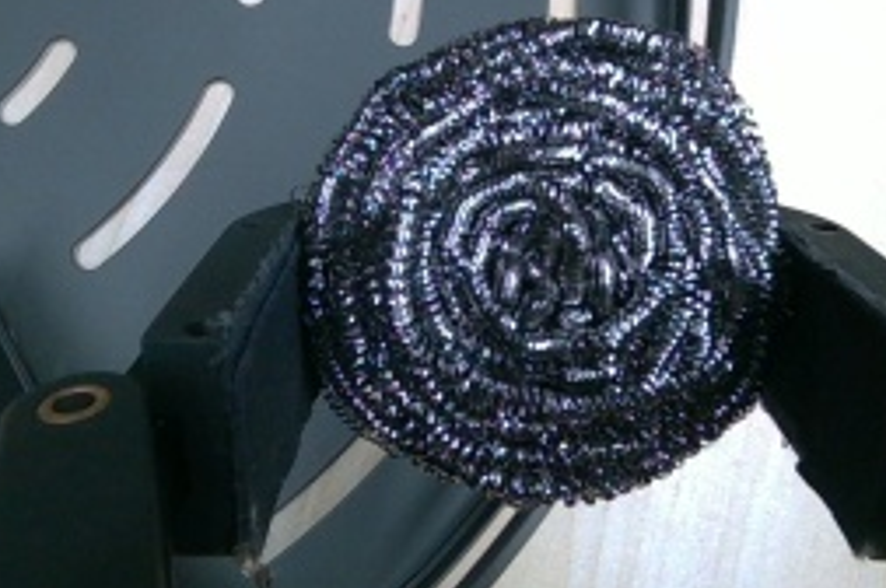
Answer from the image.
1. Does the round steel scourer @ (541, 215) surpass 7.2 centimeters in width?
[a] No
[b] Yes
[a]
